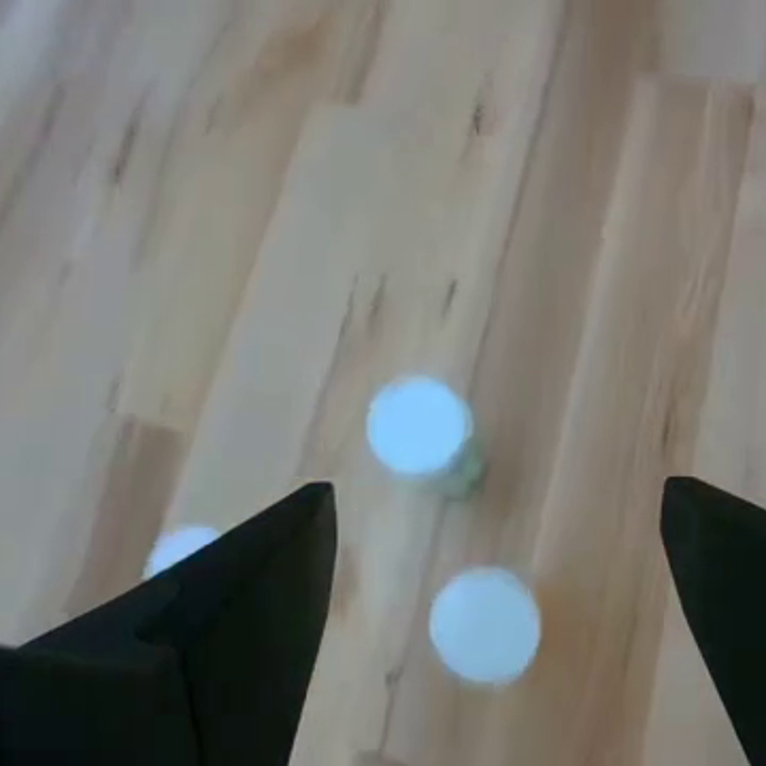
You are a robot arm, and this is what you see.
How far is the white round bottle cap @ column 484, row 609 from where the picture was taken? I need it in millimetres. Use a full sentence.
From where the picture was taken, the white round bottle cap @ column 484, row 609 is about 164 millimeters away.

